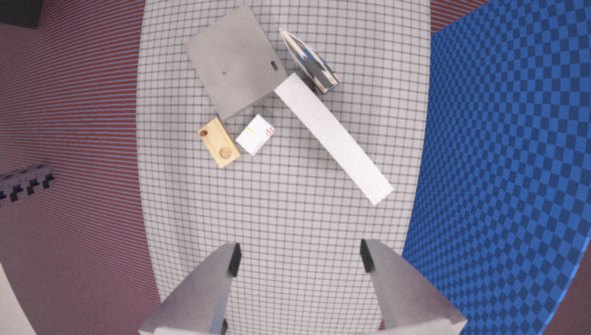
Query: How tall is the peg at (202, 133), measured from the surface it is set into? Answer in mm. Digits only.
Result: 13
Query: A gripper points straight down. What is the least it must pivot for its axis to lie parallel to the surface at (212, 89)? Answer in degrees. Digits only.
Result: 90
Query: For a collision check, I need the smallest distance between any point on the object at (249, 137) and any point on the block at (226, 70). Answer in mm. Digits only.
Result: 16
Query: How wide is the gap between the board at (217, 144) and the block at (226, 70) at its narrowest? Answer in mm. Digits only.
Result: 12
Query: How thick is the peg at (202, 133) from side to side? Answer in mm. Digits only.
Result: 9
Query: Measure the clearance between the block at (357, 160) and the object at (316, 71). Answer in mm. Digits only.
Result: 10
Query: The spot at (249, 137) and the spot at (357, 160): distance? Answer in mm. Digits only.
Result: 187
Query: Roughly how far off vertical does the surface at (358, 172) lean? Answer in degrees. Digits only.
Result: 90
